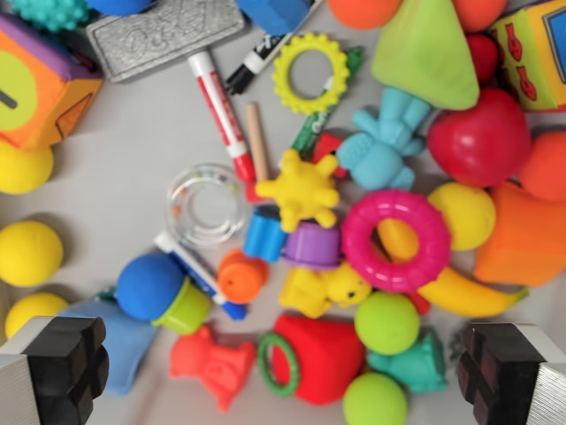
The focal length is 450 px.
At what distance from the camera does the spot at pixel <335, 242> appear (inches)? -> 16.2 inches
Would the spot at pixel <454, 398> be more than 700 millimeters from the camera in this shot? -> nope
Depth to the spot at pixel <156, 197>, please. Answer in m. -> 0.445 meters
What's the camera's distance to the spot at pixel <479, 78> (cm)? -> 38.1 centimeters
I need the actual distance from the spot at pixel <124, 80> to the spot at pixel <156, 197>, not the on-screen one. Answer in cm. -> 11.3 centimeters
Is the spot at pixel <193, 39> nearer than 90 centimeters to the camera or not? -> yep
